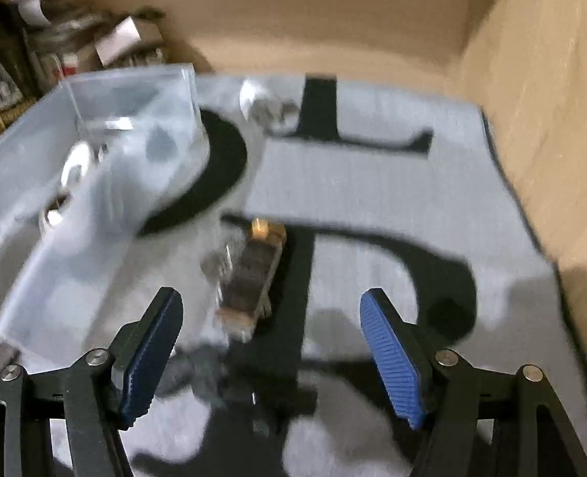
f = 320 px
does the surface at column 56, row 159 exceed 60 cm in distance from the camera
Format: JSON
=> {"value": false}
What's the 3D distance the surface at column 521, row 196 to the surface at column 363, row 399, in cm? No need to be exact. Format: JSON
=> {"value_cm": 23}
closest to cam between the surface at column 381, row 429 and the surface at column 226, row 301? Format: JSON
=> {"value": "surface at column 381, row 429"}
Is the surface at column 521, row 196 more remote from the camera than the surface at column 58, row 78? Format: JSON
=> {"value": false}
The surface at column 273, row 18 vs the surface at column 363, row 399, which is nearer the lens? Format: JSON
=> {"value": "surface at column 363, row 399"}
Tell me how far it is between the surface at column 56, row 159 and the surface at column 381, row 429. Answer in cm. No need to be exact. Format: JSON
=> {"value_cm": 38}
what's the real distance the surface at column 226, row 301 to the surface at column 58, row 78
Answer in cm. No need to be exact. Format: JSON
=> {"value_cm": 41}
